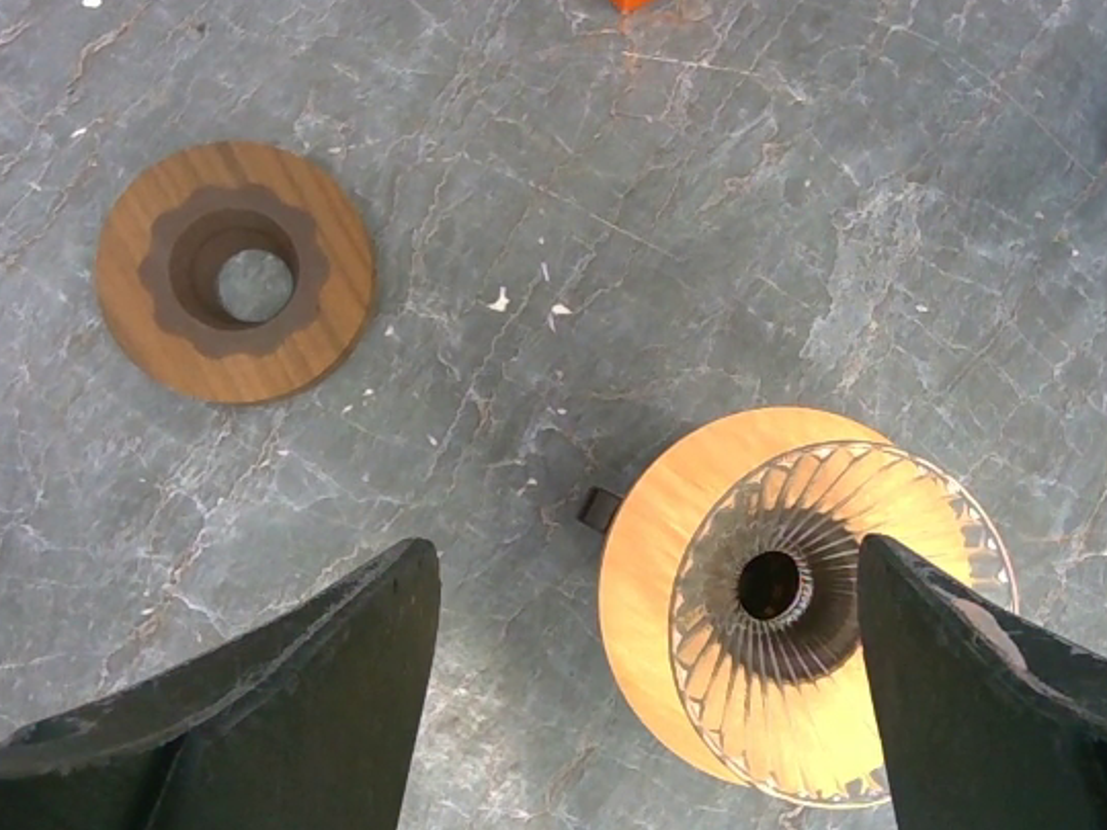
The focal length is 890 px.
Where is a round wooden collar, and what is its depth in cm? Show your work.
Position in the image: (234, 197)
Edge pixels: (95, 272), (374, 272)
Span in the image = 374 − 95 = 279 px
Actual span ≈ 10.0 cm
Distance = focal length × actual span / span in the image = 890 × 10.0 / 279 = 31.9 cm
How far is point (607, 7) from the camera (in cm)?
38.3
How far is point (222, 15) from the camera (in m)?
0.361
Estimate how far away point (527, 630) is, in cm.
36.1
